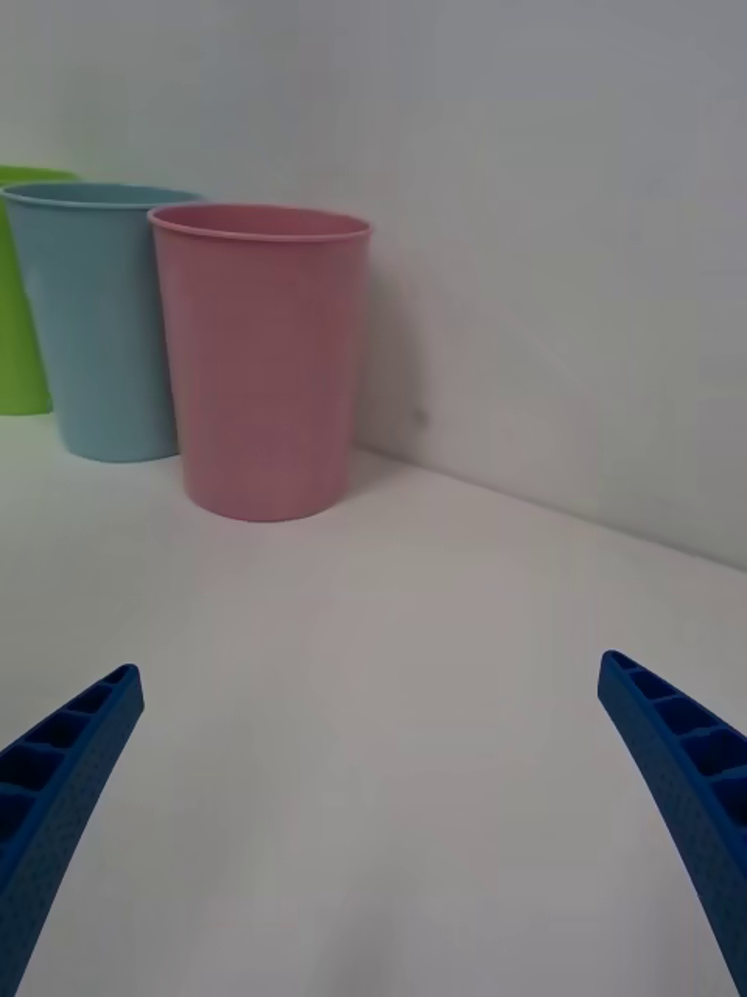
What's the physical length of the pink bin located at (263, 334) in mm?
About 265 millimeters.
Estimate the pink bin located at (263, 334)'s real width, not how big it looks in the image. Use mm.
Probably around 144 millimeters.
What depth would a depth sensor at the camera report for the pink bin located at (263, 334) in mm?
It's 420 millimeters away.
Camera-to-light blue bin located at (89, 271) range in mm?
It's 473 millimeters away.
